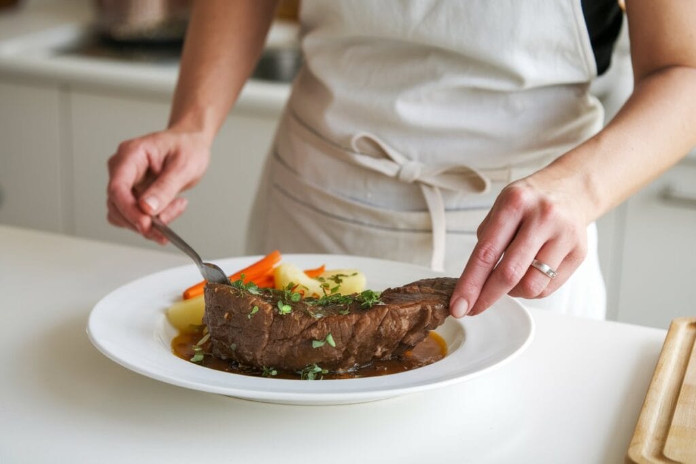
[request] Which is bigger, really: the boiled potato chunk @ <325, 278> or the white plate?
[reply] The white plate.
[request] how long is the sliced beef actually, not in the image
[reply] Approximately 15.0 centimetres.
